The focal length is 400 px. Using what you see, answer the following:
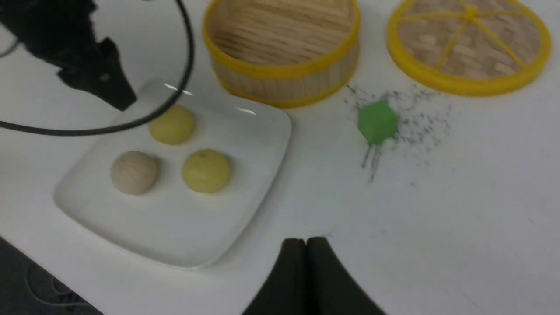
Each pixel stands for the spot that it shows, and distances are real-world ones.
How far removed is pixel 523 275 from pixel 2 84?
0.74 meters

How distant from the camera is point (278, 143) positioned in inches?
18.90

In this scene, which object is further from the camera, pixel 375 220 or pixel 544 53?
pixel 544 53

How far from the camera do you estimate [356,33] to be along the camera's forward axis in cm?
52.1

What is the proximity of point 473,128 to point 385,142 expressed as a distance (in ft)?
0.36

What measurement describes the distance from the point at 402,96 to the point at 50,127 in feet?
1.59

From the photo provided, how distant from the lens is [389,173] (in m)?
0.46

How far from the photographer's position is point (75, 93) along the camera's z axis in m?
0.59

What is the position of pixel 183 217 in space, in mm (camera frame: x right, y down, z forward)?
(-119, 60, 450)

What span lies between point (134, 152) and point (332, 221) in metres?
0.24

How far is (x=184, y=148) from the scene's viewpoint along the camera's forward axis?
1.668 feet

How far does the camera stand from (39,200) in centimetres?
48.3

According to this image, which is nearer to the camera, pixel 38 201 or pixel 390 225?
pixel 390 225

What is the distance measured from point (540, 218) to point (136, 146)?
1.567ft

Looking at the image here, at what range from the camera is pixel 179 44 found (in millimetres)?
636

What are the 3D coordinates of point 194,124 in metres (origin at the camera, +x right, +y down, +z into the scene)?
(-0.123, -0.052, 0.517)

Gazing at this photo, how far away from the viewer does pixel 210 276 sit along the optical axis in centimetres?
40.6

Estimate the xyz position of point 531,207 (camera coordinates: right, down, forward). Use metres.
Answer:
(0.257, 0.045, 0.421)

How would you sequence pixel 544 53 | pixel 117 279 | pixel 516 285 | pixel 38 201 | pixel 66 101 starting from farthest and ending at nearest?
pixel 66 101, pixel 544 53, pixel 38 201, pixel 117 279, pixel 516 285

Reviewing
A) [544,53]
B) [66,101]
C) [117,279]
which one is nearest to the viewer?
[117,279]

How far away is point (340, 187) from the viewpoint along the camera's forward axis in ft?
1.49

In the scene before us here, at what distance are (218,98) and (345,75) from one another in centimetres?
17.8

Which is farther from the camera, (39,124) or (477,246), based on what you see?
(39,124)
